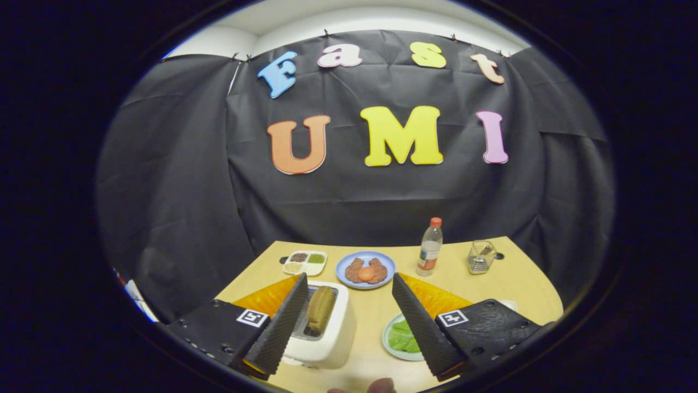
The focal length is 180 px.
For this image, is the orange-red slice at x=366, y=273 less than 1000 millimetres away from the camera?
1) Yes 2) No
1) Yes
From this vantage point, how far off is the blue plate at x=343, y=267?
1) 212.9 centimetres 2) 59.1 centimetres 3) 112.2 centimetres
2) 59.1 centimetres
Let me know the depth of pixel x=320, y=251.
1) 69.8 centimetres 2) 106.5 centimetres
1) 69.8 centimetres
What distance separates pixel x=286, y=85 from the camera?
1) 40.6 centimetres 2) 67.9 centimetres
2) 67.9 centimetres
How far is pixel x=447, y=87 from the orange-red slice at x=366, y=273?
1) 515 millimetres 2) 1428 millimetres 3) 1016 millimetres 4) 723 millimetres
3) 1016 millimetres
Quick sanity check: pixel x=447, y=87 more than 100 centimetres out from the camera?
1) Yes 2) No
2) No
